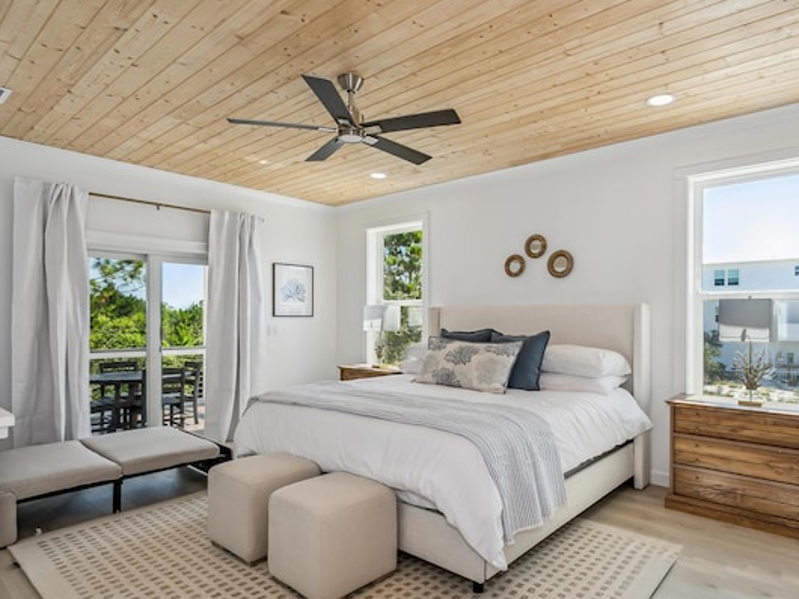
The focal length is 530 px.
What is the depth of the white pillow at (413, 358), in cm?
471.9
